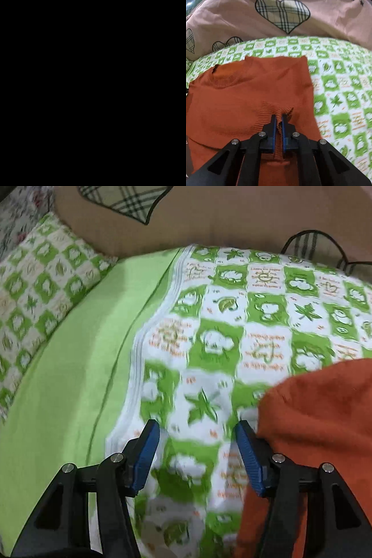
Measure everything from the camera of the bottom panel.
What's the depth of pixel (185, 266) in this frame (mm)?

190

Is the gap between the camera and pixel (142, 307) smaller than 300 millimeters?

yes

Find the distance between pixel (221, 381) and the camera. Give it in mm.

122

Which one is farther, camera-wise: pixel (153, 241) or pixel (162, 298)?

pixel (153, 241)

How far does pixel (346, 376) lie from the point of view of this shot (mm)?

89

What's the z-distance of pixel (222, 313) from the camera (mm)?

149

